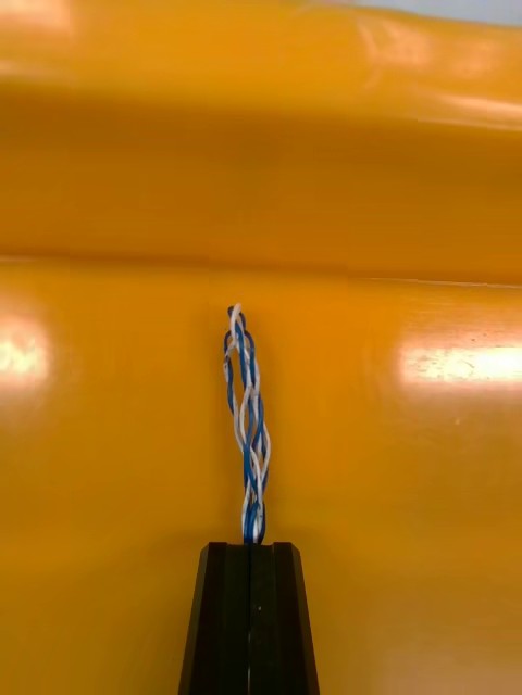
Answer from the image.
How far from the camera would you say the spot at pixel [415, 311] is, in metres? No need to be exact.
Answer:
Approximately 0.12 metres
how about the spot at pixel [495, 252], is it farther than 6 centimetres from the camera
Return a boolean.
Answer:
True
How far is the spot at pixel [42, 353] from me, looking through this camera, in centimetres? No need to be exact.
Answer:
Approximately 11 centimetres
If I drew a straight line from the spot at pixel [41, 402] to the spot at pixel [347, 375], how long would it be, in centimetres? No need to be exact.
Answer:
Approximately 8 centimetres
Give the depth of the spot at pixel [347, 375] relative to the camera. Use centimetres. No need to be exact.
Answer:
Approximately 12 centimetres
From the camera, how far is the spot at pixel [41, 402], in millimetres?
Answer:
Approximately 110 millimetres
